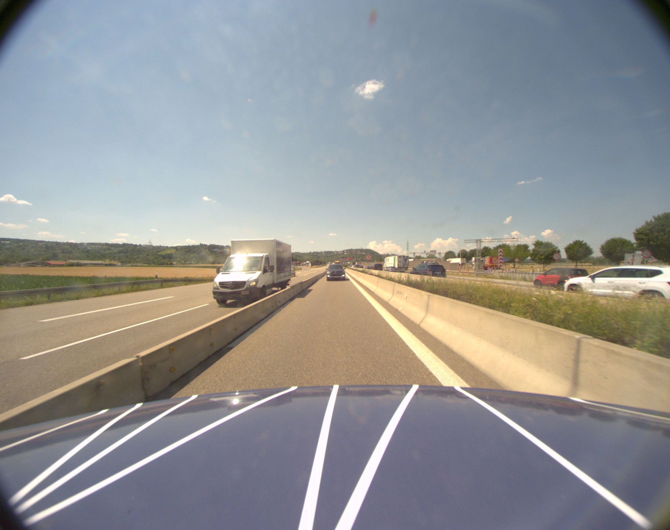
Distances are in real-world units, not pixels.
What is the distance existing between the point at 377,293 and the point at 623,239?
9757 cm

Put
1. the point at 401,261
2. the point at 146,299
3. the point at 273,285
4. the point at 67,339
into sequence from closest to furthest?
the point at 67,339
the point at 273,285
the point at 146,299
the point at 401,261

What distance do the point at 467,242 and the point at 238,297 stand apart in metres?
46.5

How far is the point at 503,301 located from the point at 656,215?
62.7 meters

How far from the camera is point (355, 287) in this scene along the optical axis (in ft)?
55.6

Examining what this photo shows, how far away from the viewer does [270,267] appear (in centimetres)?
1160

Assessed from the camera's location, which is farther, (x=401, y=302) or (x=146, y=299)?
(x=146, y=299)

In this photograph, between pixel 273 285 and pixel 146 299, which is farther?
pixel 146 299

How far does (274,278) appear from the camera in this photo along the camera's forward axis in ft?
39.0

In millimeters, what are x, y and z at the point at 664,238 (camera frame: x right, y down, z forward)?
(52996, -4698, 38040)

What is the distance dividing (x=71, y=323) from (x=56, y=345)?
329 cm

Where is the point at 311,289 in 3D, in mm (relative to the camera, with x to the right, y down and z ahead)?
(-1716, 1531, 16333)

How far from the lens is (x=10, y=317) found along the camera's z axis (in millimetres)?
9152

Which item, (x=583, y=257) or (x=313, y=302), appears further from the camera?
(x=583, y=257)

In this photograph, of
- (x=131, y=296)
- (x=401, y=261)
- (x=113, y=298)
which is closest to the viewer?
(x=113, y=298)

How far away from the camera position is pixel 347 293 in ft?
44.4

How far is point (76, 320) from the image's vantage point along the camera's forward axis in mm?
8331

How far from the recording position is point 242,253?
1191 cm

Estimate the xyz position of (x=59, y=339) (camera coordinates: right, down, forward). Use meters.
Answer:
(-7.12, 1.84, 6.05)

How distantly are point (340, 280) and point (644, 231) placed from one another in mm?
54225

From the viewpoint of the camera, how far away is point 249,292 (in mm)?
9488

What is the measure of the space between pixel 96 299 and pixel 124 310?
721cm

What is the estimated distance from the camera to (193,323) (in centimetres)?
742
